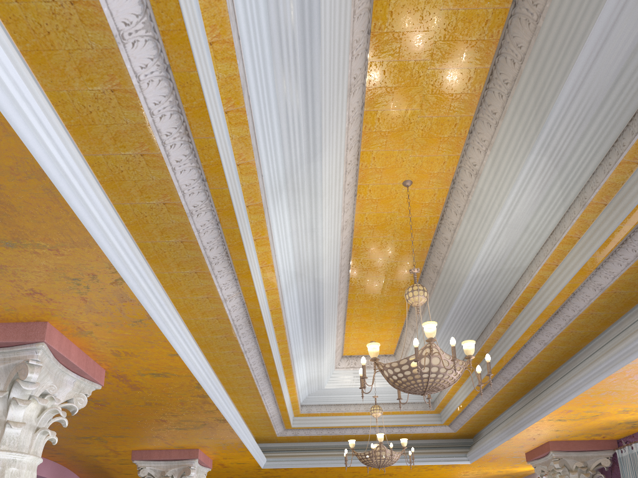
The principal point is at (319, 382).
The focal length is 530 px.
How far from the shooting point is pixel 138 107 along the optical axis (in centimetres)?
270

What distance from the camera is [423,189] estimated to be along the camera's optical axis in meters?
5.12

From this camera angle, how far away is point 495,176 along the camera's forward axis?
446 cm

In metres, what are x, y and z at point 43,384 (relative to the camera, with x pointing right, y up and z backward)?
(-2.11, -0.02, -4.08)

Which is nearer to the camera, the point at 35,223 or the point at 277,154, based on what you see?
the point at 35,223

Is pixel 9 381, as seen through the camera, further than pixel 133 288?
Yes

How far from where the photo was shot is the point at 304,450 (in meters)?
10.8

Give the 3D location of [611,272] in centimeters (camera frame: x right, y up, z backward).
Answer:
(245, 92, -448)

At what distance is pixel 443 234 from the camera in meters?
5.68

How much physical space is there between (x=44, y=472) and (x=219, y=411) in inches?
172

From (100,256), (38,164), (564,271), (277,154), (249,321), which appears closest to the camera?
(38,164)

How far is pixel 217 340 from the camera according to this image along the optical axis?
18.4ft

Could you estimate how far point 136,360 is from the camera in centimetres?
456

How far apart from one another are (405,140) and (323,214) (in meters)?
0.92

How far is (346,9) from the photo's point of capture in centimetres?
315

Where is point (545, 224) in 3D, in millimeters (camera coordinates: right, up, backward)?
(1974, 1378, -4652)

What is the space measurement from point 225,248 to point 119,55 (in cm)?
177

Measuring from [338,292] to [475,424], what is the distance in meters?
4.27

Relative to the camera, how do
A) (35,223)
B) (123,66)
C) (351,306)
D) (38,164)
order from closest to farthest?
(38,164) < (123,66) < (35,223) < (351,306)

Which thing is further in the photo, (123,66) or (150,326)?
(150,326)

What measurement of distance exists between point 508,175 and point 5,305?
3.88 m

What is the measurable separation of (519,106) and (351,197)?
1706mm

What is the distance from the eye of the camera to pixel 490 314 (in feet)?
20.8
